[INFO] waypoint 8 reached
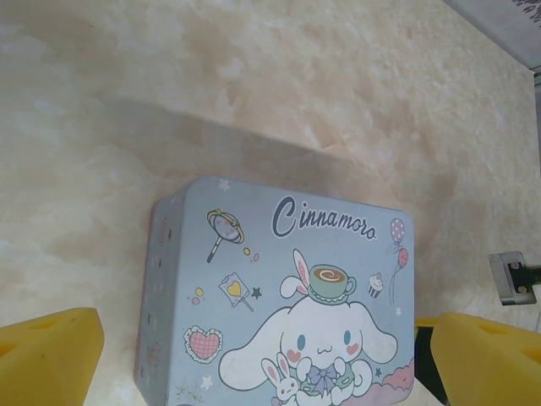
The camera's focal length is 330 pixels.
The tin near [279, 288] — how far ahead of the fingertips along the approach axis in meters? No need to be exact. Approximately 0.07 m.
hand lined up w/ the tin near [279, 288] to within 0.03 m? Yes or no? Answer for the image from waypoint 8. No.
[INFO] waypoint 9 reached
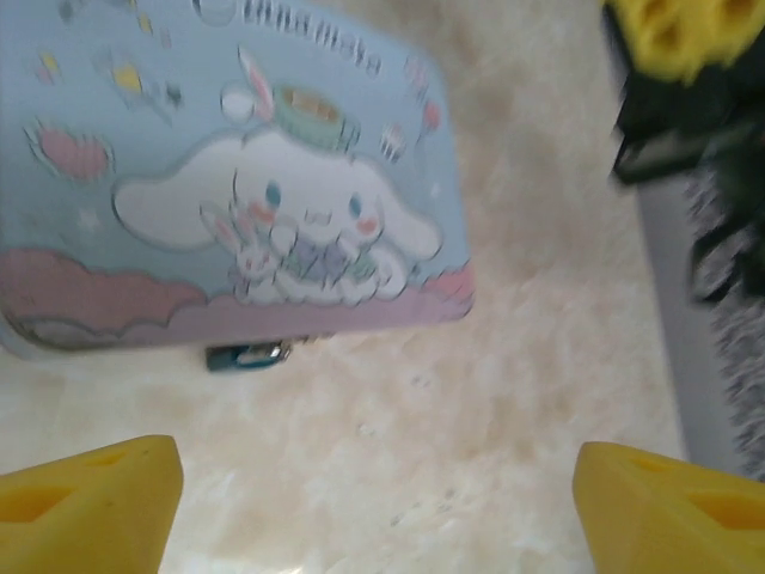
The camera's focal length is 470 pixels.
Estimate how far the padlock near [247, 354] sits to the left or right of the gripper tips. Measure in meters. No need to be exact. Left by 0.05 m.
